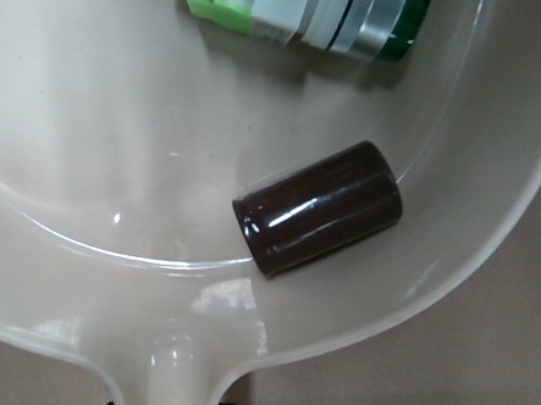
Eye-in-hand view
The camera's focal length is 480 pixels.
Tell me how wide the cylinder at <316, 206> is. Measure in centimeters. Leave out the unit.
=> 3.4
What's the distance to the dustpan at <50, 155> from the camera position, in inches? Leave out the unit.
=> 7.5
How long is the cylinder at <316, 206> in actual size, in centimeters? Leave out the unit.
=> 5.8
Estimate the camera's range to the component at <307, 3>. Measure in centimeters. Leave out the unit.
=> 16.1
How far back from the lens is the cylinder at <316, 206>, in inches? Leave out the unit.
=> 6.9
